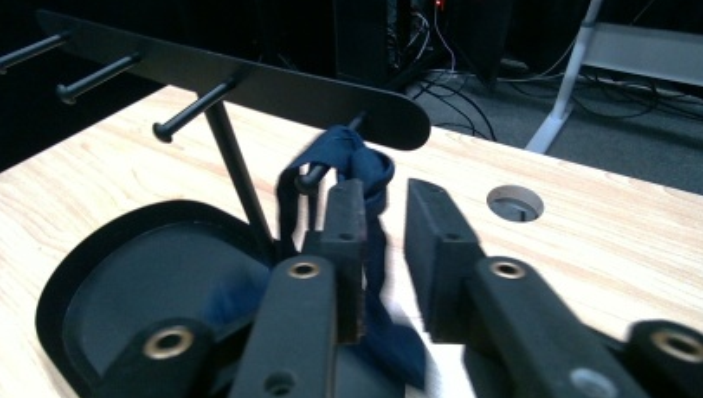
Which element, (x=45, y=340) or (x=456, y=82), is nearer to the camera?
(x=45, y=340)

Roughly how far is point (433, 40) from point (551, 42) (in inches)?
19.93

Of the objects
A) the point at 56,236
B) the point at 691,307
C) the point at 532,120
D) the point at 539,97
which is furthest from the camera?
the point at 539,97

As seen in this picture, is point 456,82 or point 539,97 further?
point 456,82

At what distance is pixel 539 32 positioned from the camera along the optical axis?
5.412 ft

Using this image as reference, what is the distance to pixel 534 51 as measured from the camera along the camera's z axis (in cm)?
171.2

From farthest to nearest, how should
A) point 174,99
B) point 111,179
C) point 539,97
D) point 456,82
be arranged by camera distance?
1. point 456,82
2. point 539,97
3. point 174,99
4. point 111,179

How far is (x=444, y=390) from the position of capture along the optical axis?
235 mm

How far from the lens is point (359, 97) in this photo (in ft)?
0.448

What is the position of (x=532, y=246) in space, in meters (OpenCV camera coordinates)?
(0.149, 0.039, 0.308)

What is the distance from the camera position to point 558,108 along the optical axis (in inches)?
56.48

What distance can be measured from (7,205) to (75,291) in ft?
0.637

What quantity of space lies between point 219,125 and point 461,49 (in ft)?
5.582

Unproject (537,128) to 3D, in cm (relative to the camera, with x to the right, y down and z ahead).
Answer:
(73.6, -27.7, 148.0)

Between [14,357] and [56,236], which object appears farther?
[56,236]

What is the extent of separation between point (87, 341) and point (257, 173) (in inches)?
8.29

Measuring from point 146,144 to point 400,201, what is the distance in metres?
0.338

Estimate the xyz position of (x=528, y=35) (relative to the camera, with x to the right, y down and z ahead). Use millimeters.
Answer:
(809, -747, 1702)

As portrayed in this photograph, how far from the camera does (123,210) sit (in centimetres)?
39.0

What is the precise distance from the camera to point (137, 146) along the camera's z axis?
47.8 centimetres

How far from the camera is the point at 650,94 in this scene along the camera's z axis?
158.7cm

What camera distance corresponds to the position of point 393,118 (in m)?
0.135

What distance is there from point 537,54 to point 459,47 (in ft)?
1.185
